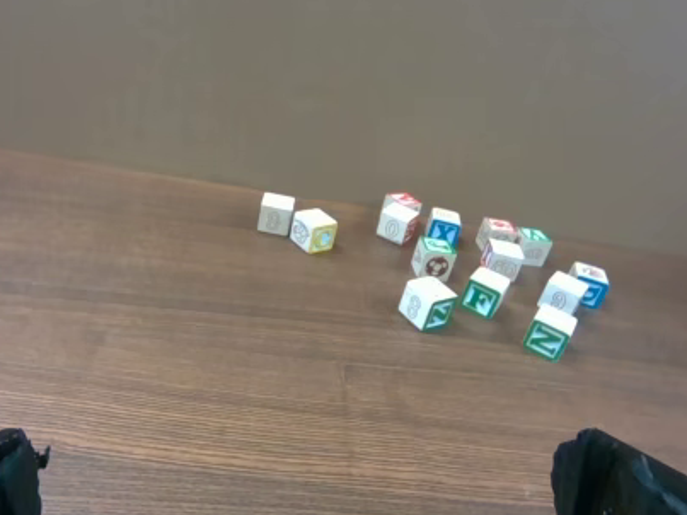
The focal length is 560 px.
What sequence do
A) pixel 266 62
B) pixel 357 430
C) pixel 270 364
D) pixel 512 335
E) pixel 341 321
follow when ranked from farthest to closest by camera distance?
1. pixel 266 62
2. pixel 512 335
3. pixel 341 321
4. pixel 270 364
5. pixel 357 430

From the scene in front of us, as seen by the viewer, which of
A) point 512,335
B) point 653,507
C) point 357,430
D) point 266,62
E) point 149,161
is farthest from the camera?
point 149,161

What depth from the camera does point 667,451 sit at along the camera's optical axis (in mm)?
390

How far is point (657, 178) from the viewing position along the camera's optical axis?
0.664 m

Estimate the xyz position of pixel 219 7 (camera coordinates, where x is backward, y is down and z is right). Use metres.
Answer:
(-0.531, -0.243, -0.122)

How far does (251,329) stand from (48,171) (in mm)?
314

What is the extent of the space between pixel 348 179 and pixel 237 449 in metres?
0.386

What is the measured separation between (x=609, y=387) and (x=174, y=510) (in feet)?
1.104

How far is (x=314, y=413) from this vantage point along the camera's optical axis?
1.130 feet

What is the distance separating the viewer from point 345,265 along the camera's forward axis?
0.515m

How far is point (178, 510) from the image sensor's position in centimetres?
26.6

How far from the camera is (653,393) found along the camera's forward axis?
0.448 metres

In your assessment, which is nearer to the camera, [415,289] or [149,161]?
[415,289]

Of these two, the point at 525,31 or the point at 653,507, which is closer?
the point at 653,507

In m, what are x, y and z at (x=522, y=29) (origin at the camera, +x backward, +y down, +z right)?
(-0.567, -0.228, 0.178)

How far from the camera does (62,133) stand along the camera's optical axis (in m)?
0.579

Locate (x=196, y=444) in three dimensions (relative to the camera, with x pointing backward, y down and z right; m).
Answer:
(-0.303, 0.104, -0.082)

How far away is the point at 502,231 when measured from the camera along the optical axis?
1.941 feet

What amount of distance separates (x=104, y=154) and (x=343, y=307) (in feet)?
1.103

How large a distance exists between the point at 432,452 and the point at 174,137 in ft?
1.401

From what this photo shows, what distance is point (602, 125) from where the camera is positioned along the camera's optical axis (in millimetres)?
626

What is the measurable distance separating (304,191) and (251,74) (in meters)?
0.142

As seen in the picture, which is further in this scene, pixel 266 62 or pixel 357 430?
pixel 266 62
